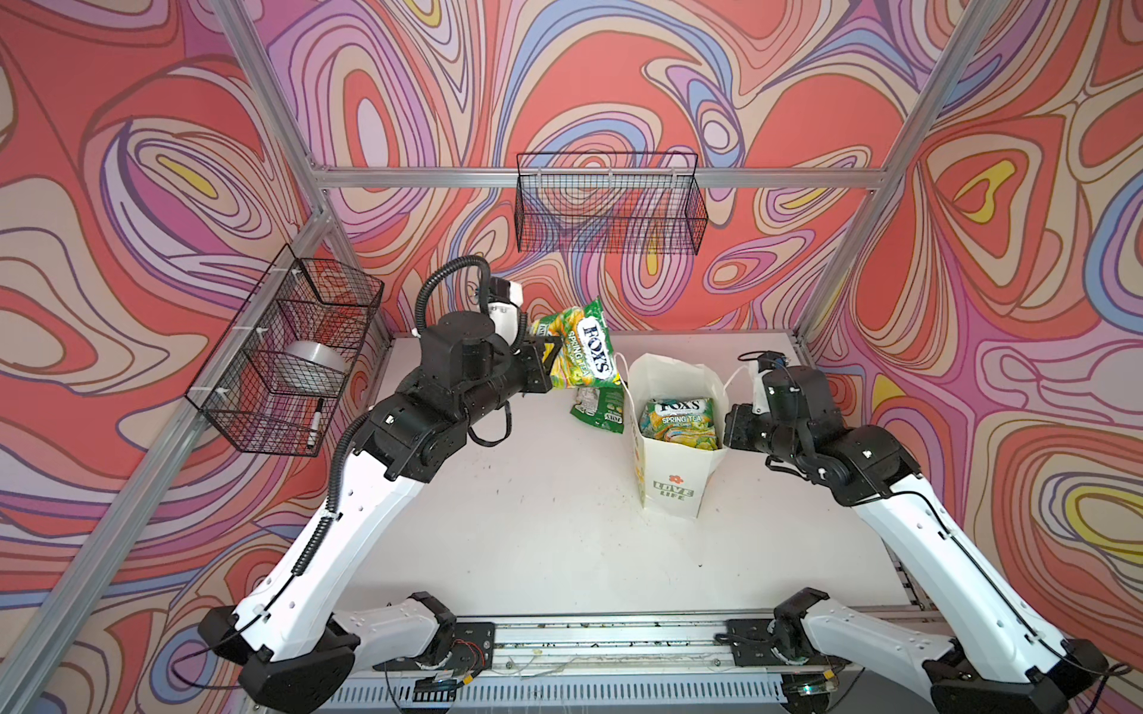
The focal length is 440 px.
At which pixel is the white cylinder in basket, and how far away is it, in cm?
(307, 360), 70.2 cm
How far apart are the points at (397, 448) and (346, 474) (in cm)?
5.7
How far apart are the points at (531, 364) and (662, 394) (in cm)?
47.5
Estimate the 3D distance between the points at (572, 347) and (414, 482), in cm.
29.2
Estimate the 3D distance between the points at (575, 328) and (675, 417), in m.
0.31
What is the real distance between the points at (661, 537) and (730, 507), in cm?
16.4
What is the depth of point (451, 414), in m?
0.45
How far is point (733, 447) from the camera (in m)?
0.63
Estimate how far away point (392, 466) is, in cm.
40.1
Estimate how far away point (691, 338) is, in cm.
123.9
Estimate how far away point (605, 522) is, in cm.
89.4
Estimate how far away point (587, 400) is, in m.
1.04
